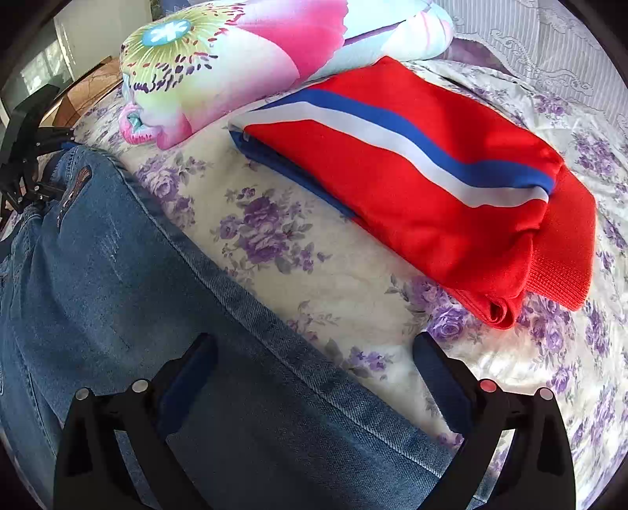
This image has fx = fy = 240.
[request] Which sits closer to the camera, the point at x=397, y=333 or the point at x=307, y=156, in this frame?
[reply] The point at x=397, y=333.
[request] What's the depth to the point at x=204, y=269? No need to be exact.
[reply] Approx. 106 mm.
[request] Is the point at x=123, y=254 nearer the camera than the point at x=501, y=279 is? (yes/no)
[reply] No.
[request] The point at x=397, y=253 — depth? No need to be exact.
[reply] Approx. 110 mm.
